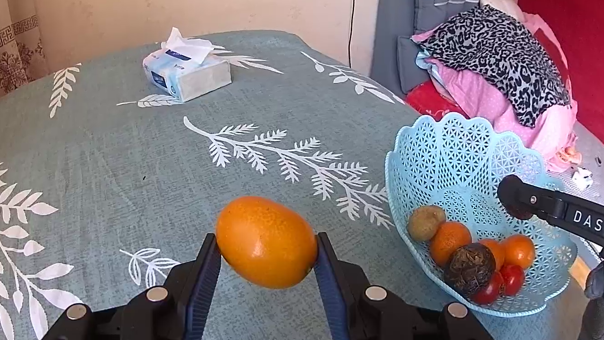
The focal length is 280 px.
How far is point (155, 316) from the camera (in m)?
0.068
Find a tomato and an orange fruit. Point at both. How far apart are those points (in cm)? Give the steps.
Tomato: pixel (488, 294), depth ≈ 13.5 cm
Orange fruit: pixel (268, 243), depth ≈ 10.2 cm
Gap across the image ≈ 16.4 cm
Depth gap = 13.5 - 10.2 = 3.3 cm
Distance = √(gap across the image² + depth gap²) = √(16.4² + 3.3²) = 16.7 cm
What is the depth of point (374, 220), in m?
0.237
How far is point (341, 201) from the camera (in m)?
0.255
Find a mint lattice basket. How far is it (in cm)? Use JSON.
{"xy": [452, 162], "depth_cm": 26.0}
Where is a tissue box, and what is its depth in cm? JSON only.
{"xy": [174, 72], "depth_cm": 36.2}
